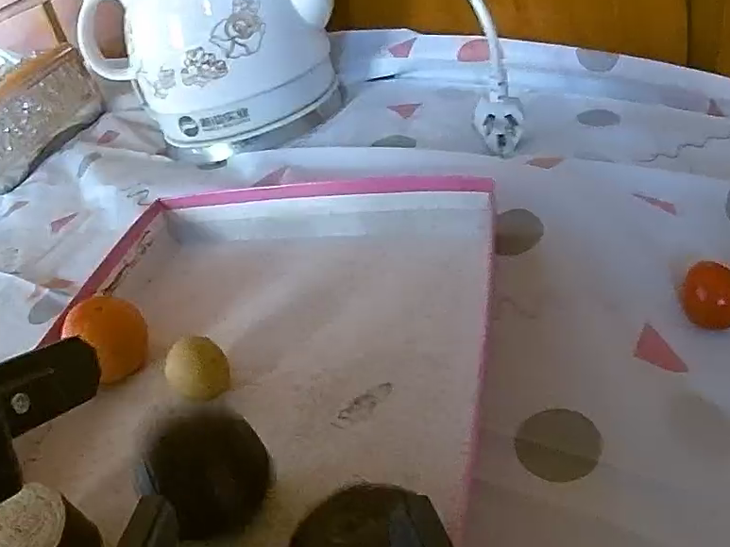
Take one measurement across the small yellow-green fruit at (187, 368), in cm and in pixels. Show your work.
Real size ≈ 2.6 cm
Edges: (164, 368), (229, 368)
Apparent size = 229 − 164 = 65 px
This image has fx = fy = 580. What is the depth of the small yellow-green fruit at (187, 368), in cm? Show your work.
Distance = focal length × real size ÷ apparent size = 580 × 2.6 ÷ 65 = 23.2 cm
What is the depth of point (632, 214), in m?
0.23
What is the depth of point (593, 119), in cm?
31.9
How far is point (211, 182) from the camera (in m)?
0.37
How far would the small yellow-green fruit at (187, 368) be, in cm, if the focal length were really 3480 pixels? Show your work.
Distance = focal length × real size ÷ apparent size = 3480 × 2.6 ÷ 65 = 139.2 cm
